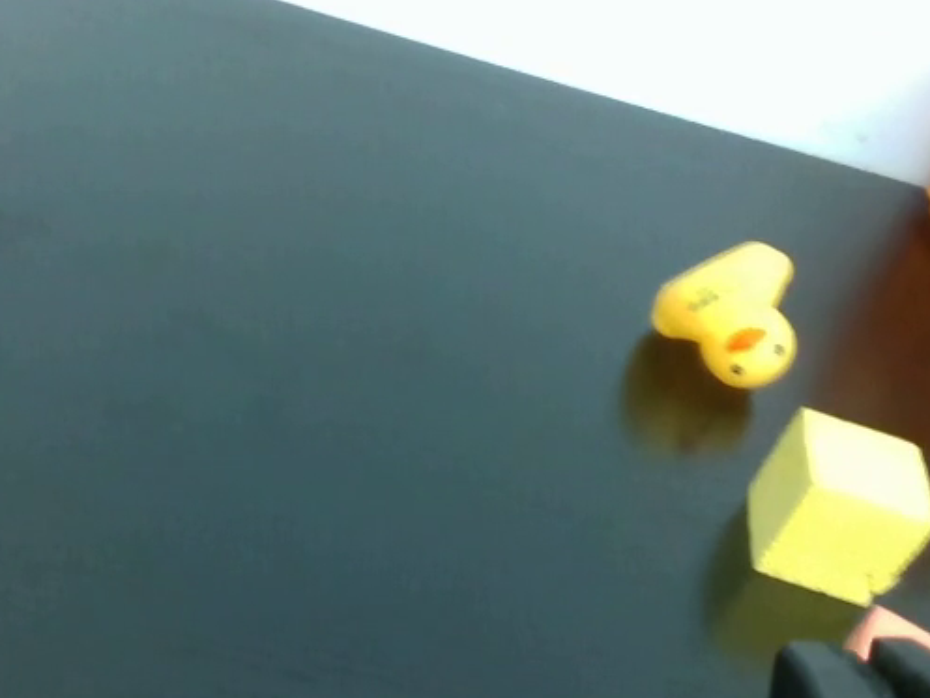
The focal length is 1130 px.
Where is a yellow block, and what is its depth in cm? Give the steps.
Location: (841, 500)
Edge pixels: (816, 590), (870, 429)
Size in the image = sqrt((870 - 816)**2 + (590 - 429)**2) = 170 px
Actual size ~ 4.9 cm
Distance = focal length * actual size / size in the image = 1130 * 4.9 / 170 = 32.6 cm
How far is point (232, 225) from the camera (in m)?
0.386
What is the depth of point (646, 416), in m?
0.366
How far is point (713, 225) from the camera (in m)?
0.488
